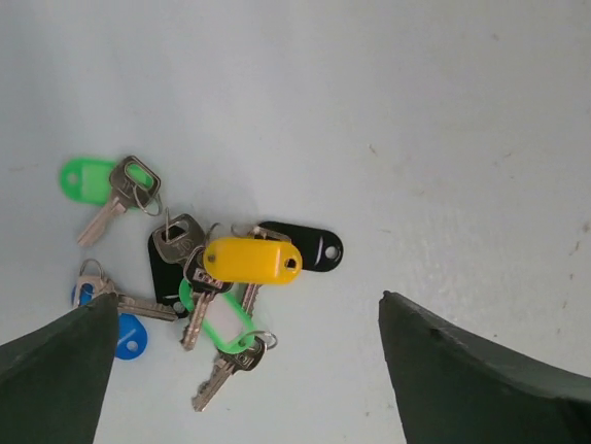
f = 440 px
To give the yellow key at <258, 262> more sideways clearance from the green key at <85, 170>, which way should the yellow key at <258, 262> be slid in the image, left or right?
[a] right
[b] left
-> a
Within the frame, could more equal-width items be lined up side by side to the left of the green key at <85, 170> than to its right?
[a] no
[b] yes
-> a
If the photo were read like a map with north at the top, which of the green key at <85, 170> or the yellow key at <258, 262> would be further north?
[a] the green key
[b] the yellow key
-> a
